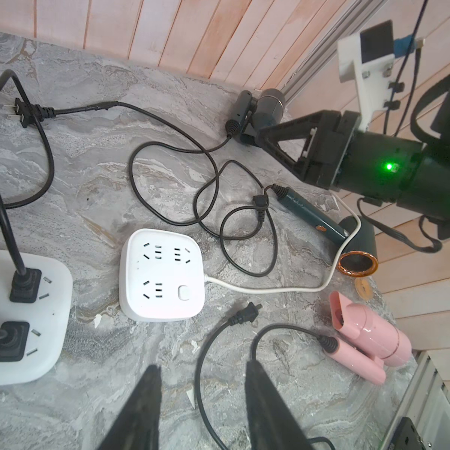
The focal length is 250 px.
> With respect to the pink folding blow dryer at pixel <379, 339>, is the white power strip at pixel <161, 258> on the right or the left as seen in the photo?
left
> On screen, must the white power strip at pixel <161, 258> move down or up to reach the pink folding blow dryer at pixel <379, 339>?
down
